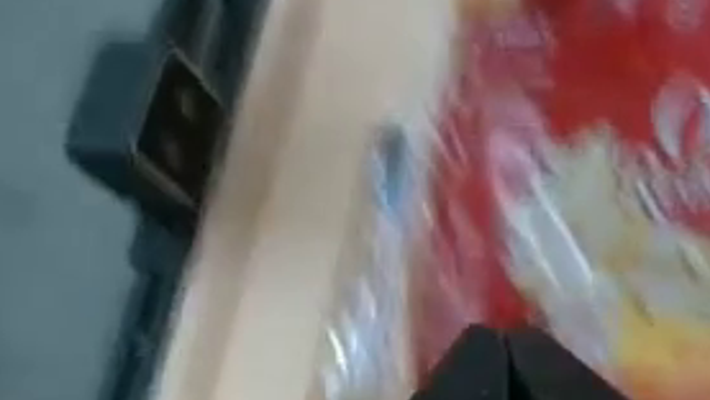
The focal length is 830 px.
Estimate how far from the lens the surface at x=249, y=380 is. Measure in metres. 0.261 m
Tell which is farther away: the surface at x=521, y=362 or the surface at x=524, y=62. the surface at x=524, y=62
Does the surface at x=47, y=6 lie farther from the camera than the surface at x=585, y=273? yep
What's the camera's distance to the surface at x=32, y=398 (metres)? 1.142 m
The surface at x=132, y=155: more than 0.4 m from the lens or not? nope
